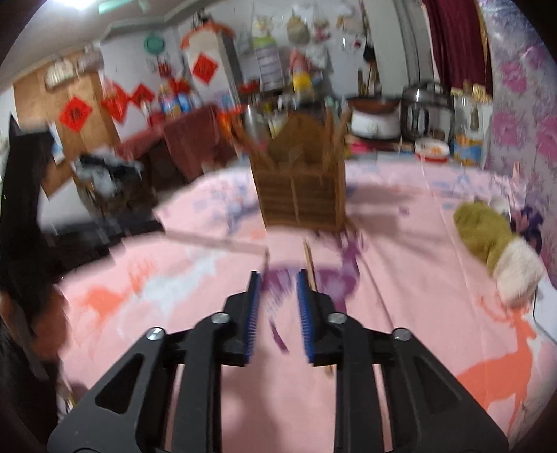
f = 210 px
the point at (290, 122) depth from viewpoint	34cm
the point at (177, 99) rearward offset from the point at (404, 252)	130cm
the point at (404, 252) / the point at (290, 122) distance	28cm
farther of the point at (406, 269) and the point at (156, 161)	the point at (156, 161)
the point at (182, 351) z distance from camera	6cm
the point at (330, 351) distance from viewpoint	7cm
